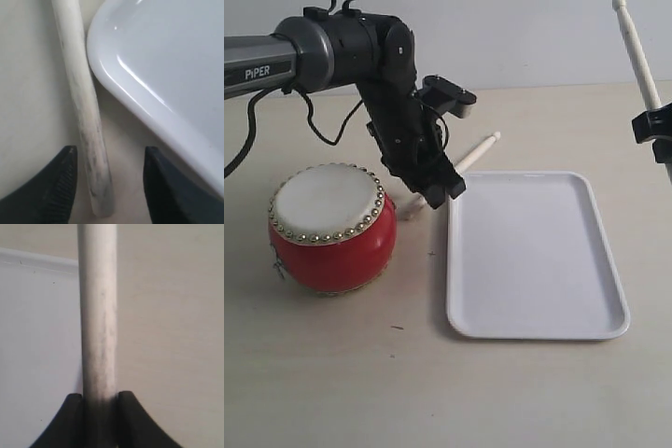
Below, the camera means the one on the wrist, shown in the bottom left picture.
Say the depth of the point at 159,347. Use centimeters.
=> Approx. 29.3 centimeters.
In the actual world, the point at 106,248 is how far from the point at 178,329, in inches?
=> Approx. 8.6 inches.
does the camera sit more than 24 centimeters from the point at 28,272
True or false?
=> True.
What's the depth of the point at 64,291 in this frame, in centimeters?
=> Approx. 31.1 centimeters.
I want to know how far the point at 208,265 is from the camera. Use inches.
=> Approx. 12.4 inches.
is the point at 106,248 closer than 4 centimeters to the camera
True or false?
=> False.
